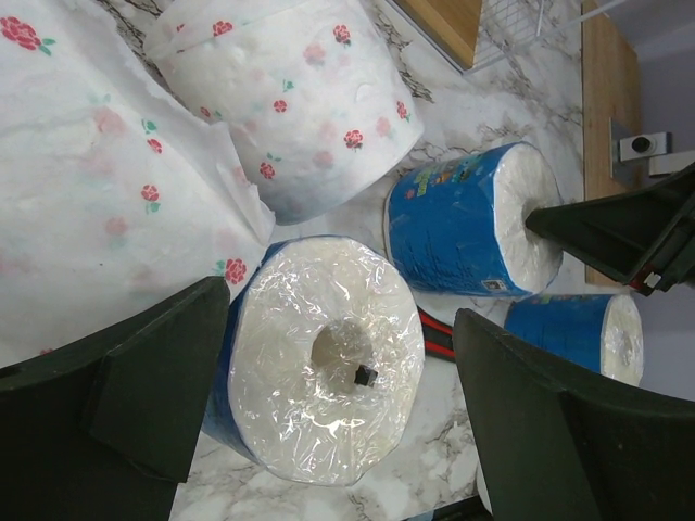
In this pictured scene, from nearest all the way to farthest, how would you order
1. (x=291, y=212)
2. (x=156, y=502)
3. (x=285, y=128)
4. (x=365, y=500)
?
(x=156, y=502)
(x=285, y=128)
(x=291, y=212)
(x=365, y=500)

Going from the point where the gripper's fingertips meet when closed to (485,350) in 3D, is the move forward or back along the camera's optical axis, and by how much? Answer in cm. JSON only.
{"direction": "back", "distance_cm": 3.8}

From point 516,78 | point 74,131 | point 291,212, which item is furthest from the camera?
point 516,78

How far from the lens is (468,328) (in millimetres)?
128

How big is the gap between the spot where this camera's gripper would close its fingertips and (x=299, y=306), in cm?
2.9

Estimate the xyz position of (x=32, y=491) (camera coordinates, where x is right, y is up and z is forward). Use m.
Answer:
(-0.048, -0.034, 0.064)

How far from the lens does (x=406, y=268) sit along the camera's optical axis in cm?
35.3

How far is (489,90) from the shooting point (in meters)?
0.472

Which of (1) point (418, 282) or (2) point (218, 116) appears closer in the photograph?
(2) point (218, 116)

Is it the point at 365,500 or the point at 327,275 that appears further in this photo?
the point at 365,500

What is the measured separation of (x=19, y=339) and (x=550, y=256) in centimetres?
32.0

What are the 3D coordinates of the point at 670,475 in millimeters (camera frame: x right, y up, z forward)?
(40, -26, 52)

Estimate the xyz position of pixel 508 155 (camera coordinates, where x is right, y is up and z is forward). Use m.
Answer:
(0.108, 0.075, 0.289)

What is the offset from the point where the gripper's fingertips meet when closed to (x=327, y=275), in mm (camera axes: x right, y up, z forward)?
(-4, 15, 36)

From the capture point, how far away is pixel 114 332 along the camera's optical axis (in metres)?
0.100

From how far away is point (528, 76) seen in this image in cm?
53.2

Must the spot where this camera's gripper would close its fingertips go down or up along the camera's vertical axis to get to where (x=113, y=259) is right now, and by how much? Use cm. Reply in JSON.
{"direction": "up", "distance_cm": 2.0}

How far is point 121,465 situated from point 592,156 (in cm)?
72.4

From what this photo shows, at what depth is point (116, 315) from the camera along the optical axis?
134 mm

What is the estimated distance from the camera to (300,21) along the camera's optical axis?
18.5 cm

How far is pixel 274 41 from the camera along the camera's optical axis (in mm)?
185

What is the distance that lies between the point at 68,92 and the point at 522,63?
0.540 meters

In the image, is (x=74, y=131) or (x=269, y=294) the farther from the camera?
(x=269, y=294)

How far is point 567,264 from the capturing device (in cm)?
58.0

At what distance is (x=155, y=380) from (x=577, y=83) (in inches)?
28.53

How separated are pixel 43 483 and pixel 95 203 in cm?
8.5

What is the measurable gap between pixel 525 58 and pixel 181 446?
58.3 cm
